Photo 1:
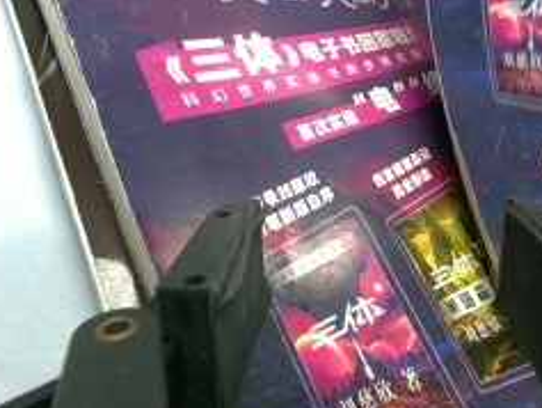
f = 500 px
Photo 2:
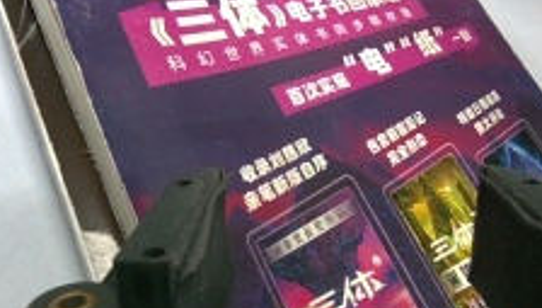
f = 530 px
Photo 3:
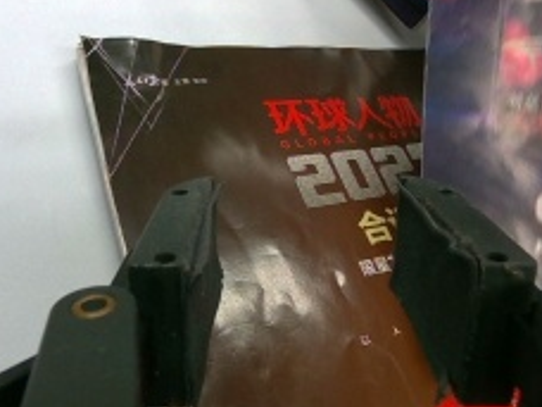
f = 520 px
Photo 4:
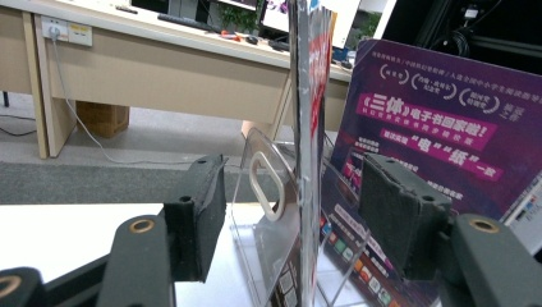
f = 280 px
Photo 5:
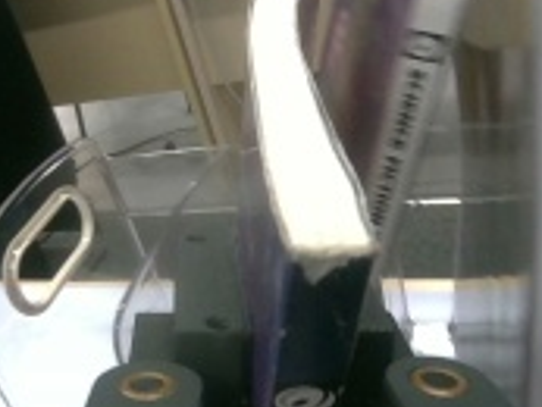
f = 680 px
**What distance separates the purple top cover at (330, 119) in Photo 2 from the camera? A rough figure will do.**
16 cm

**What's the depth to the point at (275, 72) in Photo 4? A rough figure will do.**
153 cm

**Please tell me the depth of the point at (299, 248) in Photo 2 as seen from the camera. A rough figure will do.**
13 cm

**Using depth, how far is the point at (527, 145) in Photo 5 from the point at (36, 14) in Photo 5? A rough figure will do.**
180 cm

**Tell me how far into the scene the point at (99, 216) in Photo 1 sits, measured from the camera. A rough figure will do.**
12 cm

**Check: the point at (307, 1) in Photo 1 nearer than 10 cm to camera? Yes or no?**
No

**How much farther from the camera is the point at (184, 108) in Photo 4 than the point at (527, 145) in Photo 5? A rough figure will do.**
136 cm

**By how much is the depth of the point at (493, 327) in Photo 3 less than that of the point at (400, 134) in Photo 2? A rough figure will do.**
9 cm

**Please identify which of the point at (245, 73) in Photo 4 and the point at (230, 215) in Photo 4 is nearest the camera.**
The point at (230, 215) in Photo 4

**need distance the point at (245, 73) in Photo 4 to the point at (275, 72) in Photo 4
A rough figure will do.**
17 cm

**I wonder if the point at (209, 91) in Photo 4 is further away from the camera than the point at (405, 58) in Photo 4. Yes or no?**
Yes

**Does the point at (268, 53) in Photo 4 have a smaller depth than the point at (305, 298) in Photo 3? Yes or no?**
No

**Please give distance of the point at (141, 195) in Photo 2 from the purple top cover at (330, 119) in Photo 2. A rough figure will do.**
6 cm

